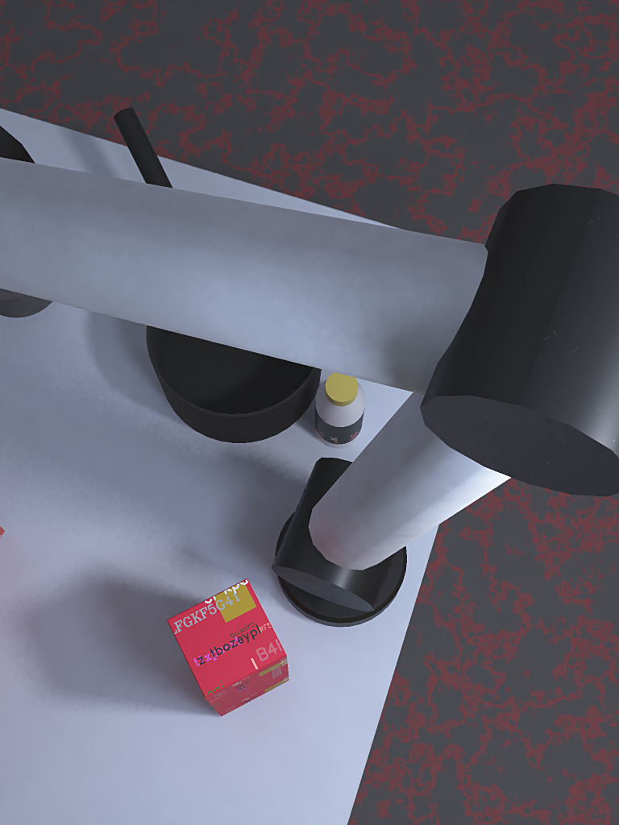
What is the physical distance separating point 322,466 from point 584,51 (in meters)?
1.43

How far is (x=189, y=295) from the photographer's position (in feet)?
1.99

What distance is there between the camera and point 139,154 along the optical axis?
3.960 feet

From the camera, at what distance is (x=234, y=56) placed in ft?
7.28

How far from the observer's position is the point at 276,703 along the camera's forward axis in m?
1.16

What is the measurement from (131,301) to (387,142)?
5.274 feet

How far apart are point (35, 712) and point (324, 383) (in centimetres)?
41.0

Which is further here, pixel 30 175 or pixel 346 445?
pixel 346 445

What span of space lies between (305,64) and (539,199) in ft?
5.81

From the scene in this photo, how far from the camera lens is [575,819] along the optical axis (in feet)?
5.99

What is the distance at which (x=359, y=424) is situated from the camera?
119.2 centimetres

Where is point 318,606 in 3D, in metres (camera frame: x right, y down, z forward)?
(0.009, 0.181, 1.154)

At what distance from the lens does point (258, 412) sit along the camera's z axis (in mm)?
1149

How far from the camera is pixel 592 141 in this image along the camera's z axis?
217.0 cm

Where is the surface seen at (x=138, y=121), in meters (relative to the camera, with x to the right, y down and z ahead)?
(-0.168, -0.286, 1.215)

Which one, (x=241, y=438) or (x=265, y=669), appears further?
(x=241, y=438)

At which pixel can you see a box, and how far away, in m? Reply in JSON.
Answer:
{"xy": [230, 648], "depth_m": 0.974}
